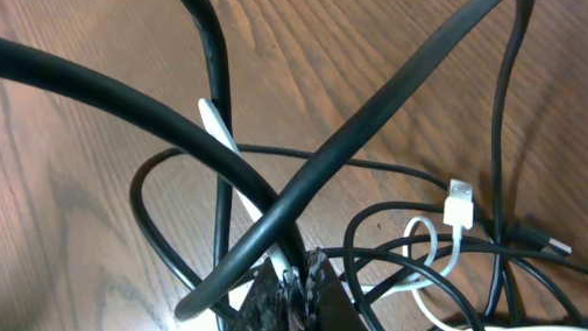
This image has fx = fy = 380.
Of point (x=171, y=76) and point (x=545, y=310), the one farther from the camera is point (x=171, y=76).
Of point (x=333, y=39) and point (x=50, y=12), the one farther from the camera is point (x=50, y=12).
Of point (x=285, y=328) and point (x=578, y=270), the one farther from the camera is point (x=578, y=270).
As the crow flies, point (x=50, y=12) to point (x=285, y=328) is 17.9 in.
A straight line from point (x=412, y=201) to point (x=545, y=310) would be 3.7 in long.
Looking through the camera, point (x=412, y=201) is about 9.8 in away.
